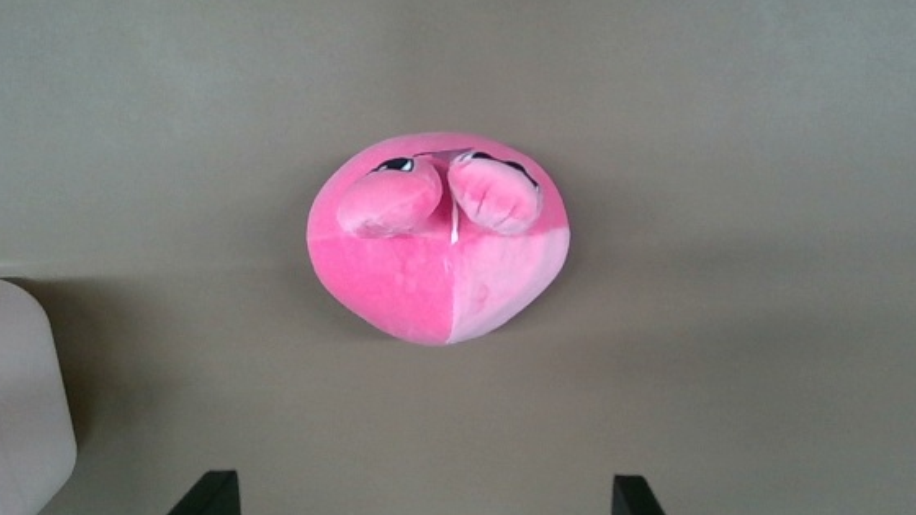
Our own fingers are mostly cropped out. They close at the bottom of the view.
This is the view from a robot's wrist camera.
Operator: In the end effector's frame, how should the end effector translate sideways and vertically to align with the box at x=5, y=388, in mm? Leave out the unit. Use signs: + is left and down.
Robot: (+319, +63)
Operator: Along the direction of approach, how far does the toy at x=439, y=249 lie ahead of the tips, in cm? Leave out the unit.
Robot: 22
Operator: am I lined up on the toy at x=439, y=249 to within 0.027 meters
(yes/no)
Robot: no
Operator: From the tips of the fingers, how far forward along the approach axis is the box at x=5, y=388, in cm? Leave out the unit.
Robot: 28
